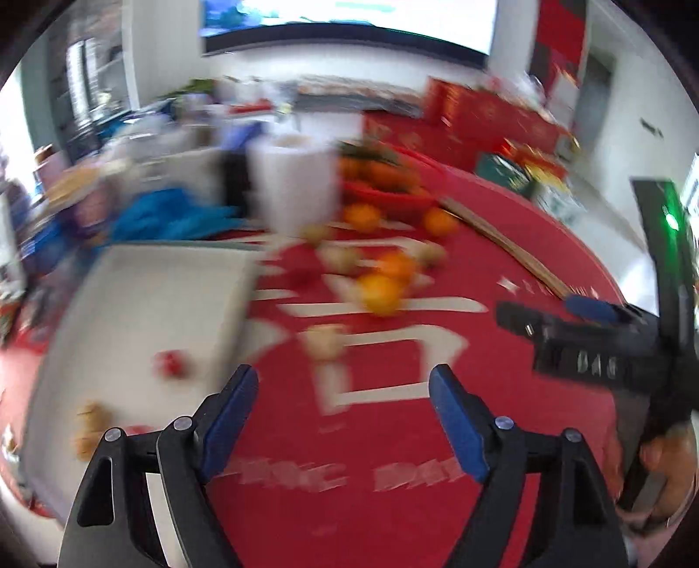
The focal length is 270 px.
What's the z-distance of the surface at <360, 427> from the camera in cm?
17.2 centimetres
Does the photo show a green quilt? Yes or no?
No
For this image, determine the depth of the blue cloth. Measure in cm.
25.5 centimetres
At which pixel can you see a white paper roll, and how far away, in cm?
<295, 183>, 24.7 centimetres
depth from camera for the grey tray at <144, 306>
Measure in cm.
21.2 centimetres
